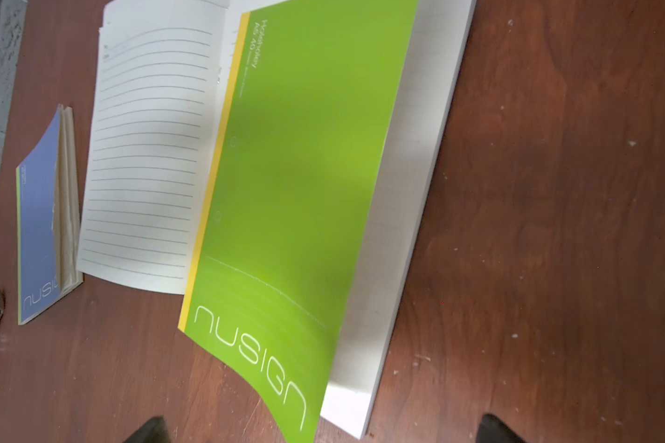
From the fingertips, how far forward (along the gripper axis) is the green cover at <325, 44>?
0.131 meters
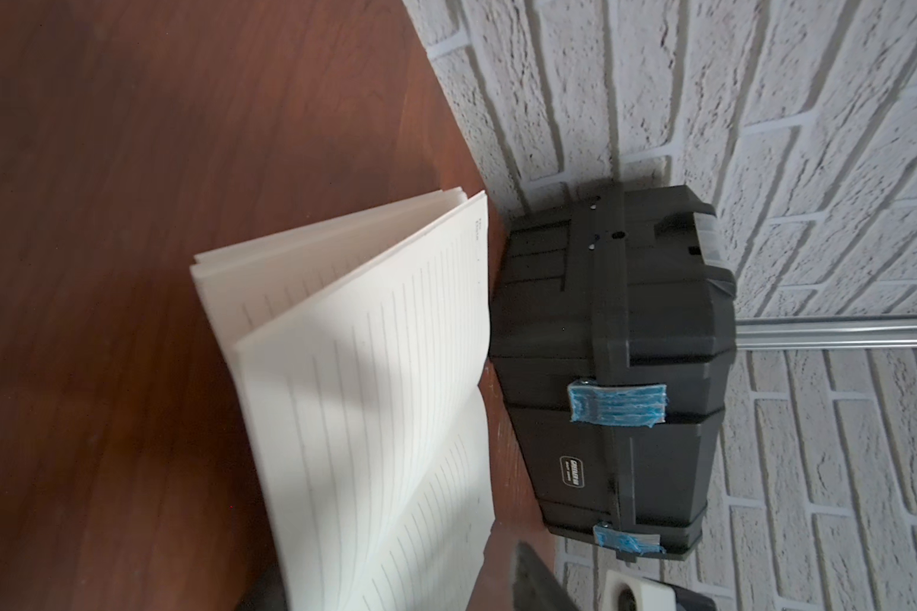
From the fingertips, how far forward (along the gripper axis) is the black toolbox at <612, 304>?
0.207 meters
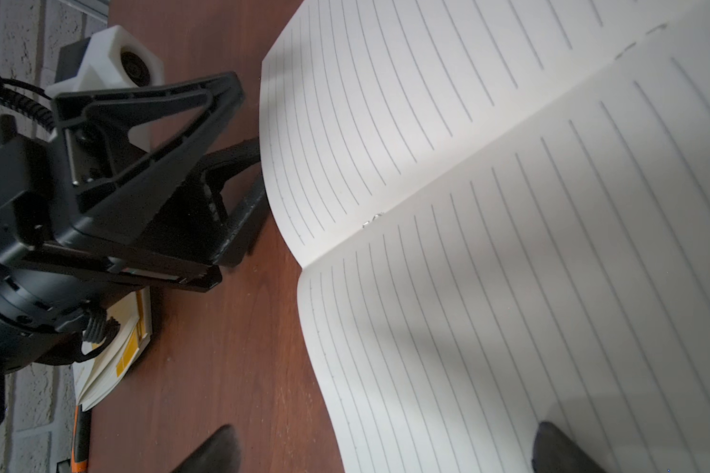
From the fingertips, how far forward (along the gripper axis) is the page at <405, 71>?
0.080 meters
